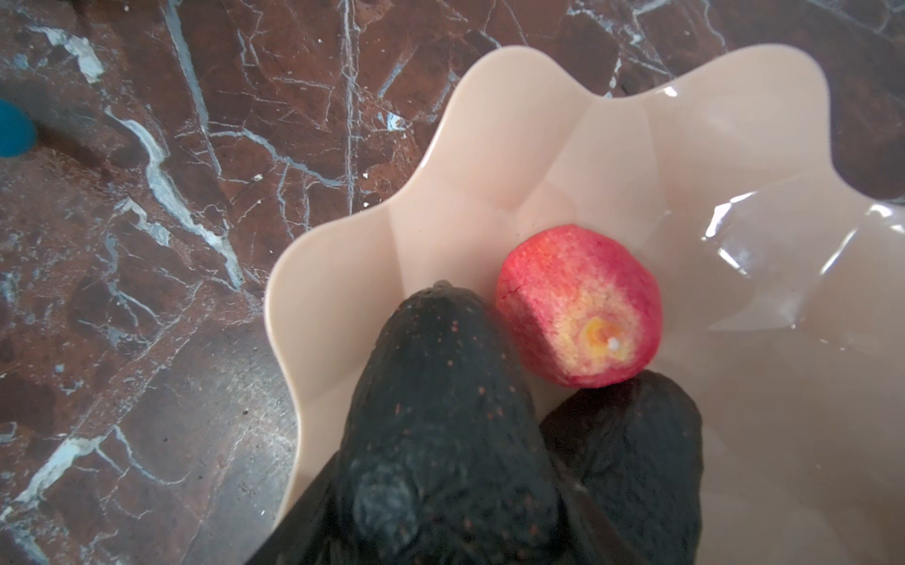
Q: With a left-right mirroring error, which side of the gripper would the pebbly black avocado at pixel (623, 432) show up on in the camera image, left or right?
A: Left
Q: Should a centred tool travel away from or towards the right side of the frame to grab the pebbly black avocado?
A: Towards
